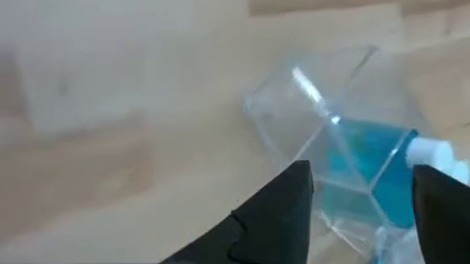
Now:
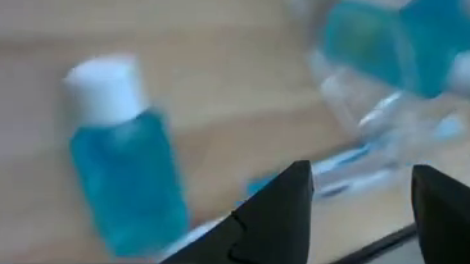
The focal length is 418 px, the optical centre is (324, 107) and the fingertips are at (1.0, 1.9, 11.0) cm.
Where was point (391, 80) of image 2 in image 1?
[376, 222]
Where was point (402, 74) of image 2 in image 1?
[383, 219]
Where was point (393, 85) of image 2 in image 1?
[379, 224]
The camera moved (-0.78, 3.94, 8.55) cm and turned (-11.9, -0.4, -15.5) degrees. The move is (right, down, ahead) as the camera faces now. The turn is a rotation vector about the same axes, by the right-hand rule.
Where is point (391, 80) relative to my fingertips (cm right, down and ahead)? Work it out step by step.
In image 1: (376, 222)
Lens distortion: small
Without the rotation = (376, 222) rotated by (11.9, 0.4, 15.5) degrees = (357, 143)
Parallax in y = 143 - 80 = 63 px
Pixels from centre = 143 - 107 = 36 px
Depth = (focal length · move down - pixels from centre · move ahead) / parallax = (418 · 3.94 - 36 · 8.55) / 63 = (1646.92 - 307.8) / 63 = 1339.12 / 63 = 21.3 cm
Right of the camera = (x - centre x) · depth / focal length = (391 - 324) · 21.3 / 418 = 3.4 cm
Down from the camera = (y - centre y) · depth / focal length = (80 - 107) · 21.3 / 418 = -1.4 cm
From the fingertips = (right, down, depth) - fingertips = (3.4, -1.4, 21.3) - (1.0, 1.9, 11.0) = (2.4, -3.3, 10.3) cm
Would the fingertips close on that exact spot? no
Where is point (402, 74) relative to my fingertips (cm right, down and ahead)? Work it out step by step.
In image 1: (383, 219)
Lens distortion: small
Without the rotation = (383, 219) rotated by (11.9, 0.4, 15.5) degrees = (364, 142)
Parallax in y = 142 - 74 = 68 px
Pixels from centre = 142 - 107 = 35 px
Depth = (focal length · move down - pixels from centre · move ahead) / parallax = (418 · 3.94 - 35 · 8.55) / 68 = (1646.92 - 299.25) / 68 = 1347.67 / 68 = 19.8 cm
Right of the camera = (x - centre x) · depth / focal length = (402 - 324) · 19.8 / 418 = 3.7 cm
Down from the camera = (y - centre y) · depth / focal length = (74 - 107) · 19.8 / 418 = -1.6 cm
From the fingertips = (right, down, depth) - fingertips = (3.7, -1.6, 19.8) - (1.0, 1.9, 11.0) = (2.7, -3.5, 8.8) cm
Would the fingertips close on that exact spot? no
